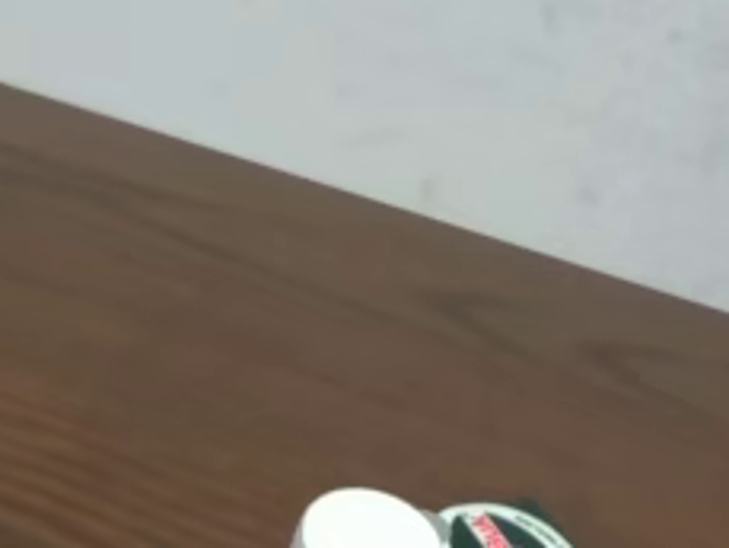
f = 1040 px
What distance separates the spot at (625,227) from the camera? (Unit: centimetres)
60.2 cm

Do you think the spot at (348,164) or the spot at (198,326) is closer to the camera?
the spot at (198,326)

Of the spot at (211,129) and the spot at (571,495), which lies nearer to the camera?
the spot at (571,495)

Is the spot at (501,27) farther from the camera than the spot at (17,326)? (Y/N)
Y

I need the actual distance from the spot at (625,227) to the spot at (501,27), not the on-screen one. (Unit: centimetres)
13.5 cm

